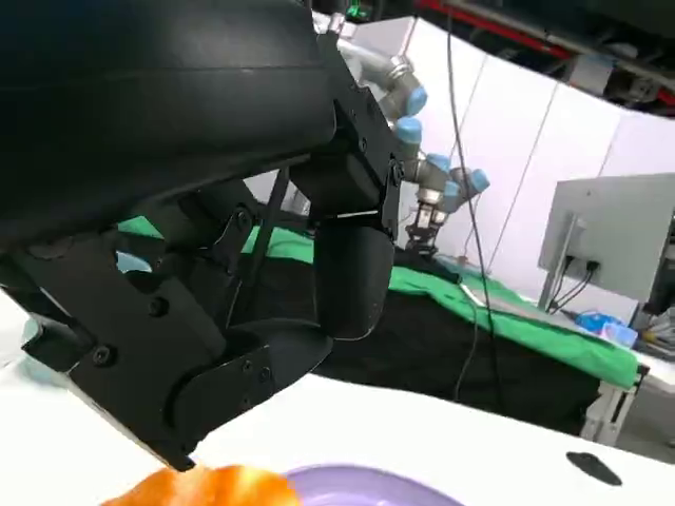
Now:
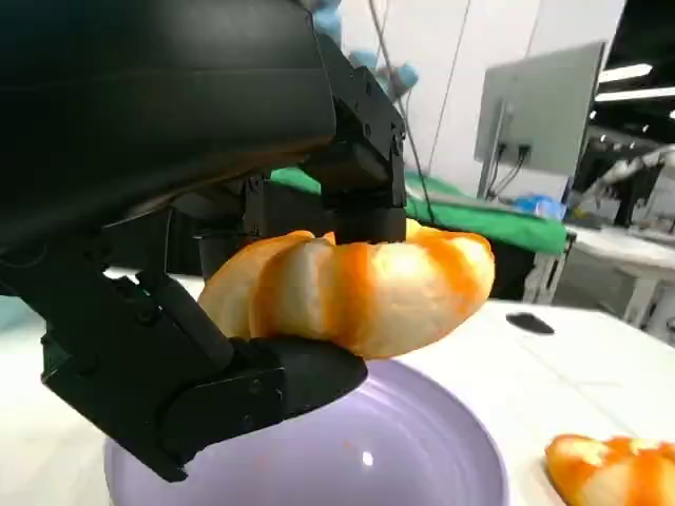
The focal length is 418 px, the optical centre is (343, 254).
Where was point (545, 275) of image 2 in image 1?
[611, 406]
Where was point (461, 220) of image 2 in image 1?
[521, 333]
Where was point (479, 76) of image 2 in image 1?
[550, 186]
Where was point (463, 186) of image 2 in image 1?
[524, 291]
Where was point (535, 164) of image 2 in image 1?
[604, 283]
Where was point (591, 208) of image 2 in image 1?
[664, 333]
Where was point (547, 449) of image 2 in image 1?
out of view
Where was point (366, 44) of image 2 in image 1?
[443, 148]
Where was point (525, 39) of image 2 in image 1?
[601, 156]
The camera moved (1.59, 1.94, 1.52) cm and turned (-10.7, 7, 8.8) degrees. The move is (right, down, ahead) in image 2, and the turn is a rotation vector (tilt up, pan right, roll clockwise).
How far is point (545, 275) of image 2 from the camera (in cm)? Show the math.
Same point in image 1: (611, 406)
Lens distortion: small
Corrected for the turn = (611, 406) rotated by (10.7, -7, -8.8) degrees = (547, 282)
Disparity in y = 282 - 275 = 7 px, too small to triangulate
Depth by eye ~ 87.4 cm
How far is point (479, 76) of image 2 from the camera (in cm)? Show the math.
Same point in image 1: (550, 186)
Lens distortion: small
Corrected for the turn = (550, 186) rotated by (10.7, -7, -8.8) degrees = (481, 80)
Disparity in y = 80 - 76 = 4 px, too small to triangulate
Depth by eye ~ 200.4 cm
